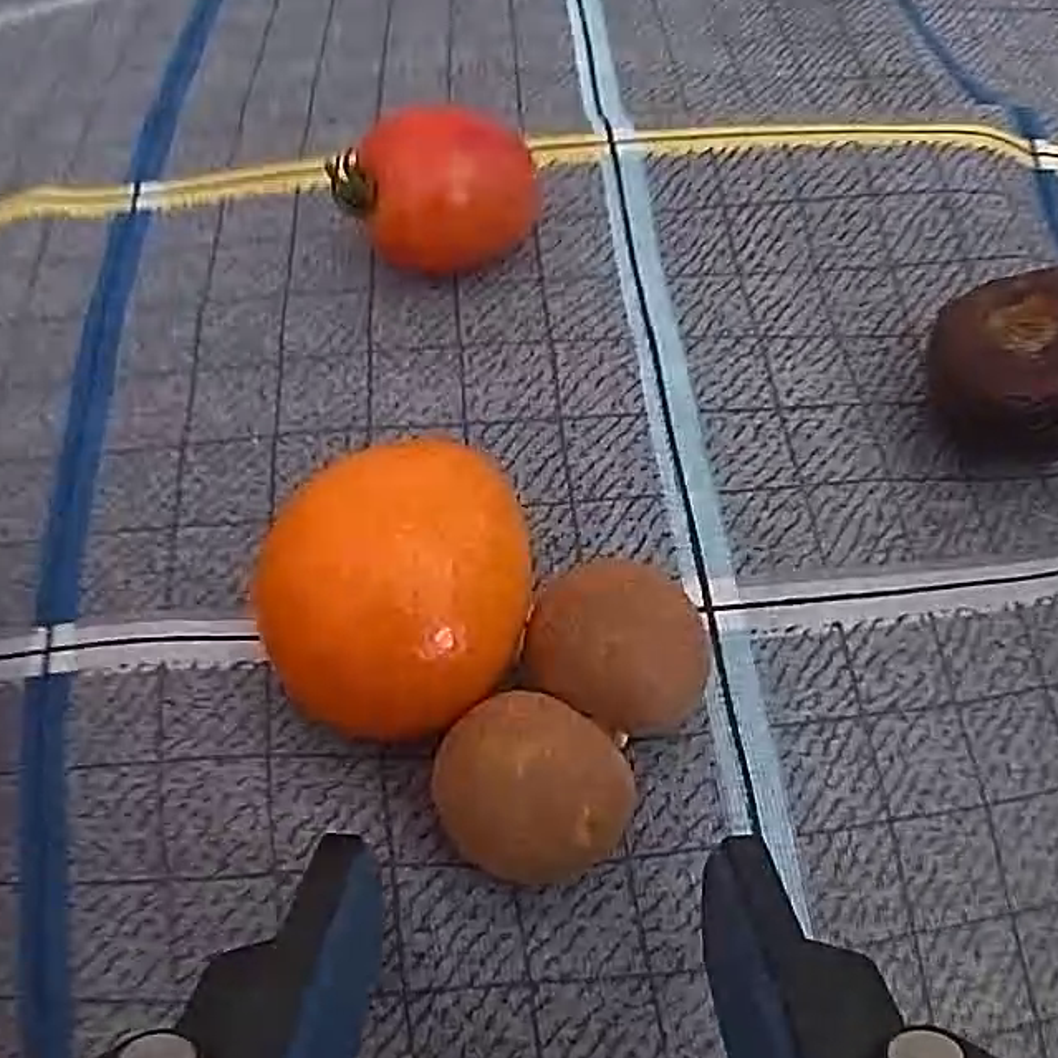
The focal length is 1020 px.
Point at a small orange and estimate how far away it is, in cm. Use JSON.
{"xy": [393, 573], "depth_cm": 12.3}
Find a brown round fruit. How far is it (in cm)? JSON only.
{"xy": [532, 782], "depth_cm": 12.2}
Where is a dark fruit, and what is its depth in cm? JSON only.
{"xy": [1037, 356], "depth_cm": 15.3}
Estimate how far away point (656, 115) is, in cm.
21.5
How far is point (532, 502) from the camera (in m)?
0.16
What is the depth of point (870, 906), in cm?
13.5
